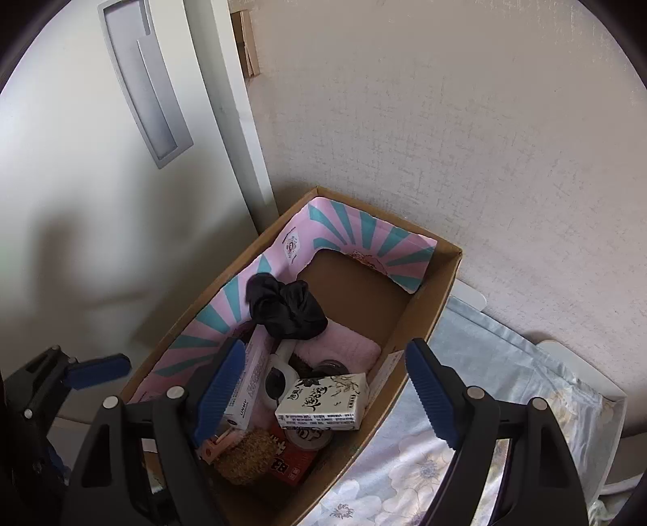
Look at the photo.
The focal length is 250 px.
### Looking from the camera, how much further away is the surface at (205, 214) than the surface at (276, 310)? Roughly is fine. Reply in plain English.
My estimate is 53 mm.

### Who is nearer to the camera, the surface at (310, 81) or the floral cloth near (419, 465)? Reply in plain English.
The closer one is the surface at (310, 81).

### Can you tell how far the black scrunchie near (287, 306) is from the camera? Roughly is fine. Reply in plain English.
Maybe 207 mm.

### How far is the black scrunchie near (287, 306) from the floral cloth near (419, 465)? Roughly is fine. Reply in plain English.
Approximately 227 mm.

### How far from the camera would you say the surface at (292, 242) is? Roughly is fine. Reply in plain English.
It's 238 mm away.

